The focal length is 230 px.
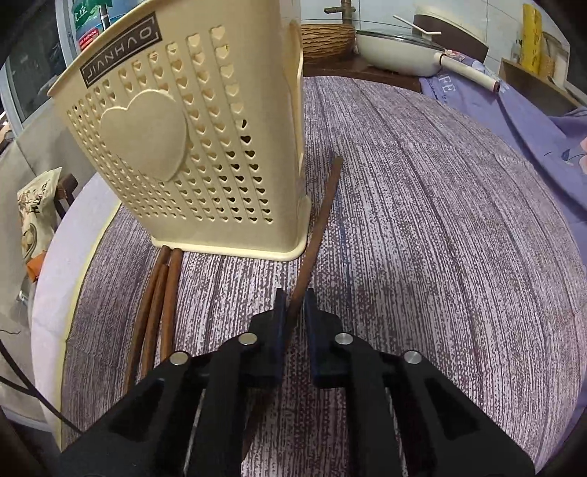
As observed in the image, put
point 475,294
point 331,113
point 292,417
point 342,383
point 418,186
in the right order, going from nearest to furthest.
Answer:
1. point 342,383
2. point 292,417
3. point 475,294
4. point 418,186
5. point 331,113

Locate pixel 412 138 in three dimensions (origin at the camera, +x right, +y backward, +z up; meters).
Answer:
(0.146, -0.229, 0.119)

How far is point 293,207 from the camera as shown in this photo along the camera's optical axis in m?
0.120

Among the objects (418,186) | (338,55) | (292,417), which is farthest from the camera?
(338,55)

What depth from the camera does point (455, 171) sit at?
0.188m

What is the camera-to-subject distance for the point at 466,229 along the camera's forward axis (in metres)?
0.145

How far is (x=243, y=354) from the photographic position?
0.071 m

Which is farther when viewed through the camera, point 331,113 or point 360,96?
point 360,96

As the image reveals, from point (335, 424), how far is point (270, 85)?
5.88 inches

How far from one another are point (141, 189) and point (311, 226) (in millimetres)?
118

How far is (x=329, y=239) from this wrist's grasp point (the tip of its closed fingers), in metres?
0.049

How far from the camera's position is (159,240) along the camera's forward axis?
0.162 meters

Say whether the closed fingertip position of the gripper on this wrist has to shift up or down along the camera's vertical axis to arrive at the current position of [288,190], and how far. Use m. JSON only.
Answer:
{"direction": "up", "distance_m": 0.059}

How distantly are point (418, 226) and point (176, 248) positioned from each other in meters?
0.184

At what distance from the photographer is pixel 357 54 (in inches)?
23.95

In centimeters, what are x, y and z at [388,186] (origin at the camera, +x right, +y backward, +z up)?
(8.2, -17.9, 4.3)

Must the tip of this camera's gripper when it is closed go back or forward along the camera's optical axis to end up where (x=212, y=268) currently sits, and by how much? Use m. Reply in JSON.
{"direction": "forward", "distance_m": 0.019}

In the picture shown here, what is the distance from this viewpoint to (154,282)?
14.0cm

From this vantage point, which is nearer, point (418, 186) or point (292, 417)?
point (292, 417)

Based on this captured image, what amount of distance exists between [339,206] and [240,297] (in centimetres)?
9.9

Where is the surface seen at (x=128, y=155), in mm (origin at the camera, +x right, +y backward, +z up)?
(-84, -87, 41)

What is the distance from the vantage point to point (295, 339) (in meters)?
0.116

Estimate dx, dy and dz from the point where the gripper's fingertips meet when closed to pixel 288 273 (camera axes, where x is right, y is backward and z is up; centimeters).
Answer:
(-0.4, -1.2, 1.3)

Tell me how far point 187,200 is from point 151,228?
0.061 meters

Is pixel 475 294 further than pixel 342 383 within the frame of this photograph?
Yes

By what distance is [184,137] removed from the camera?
78 mm

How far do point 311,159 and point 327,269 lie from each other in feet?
0.392
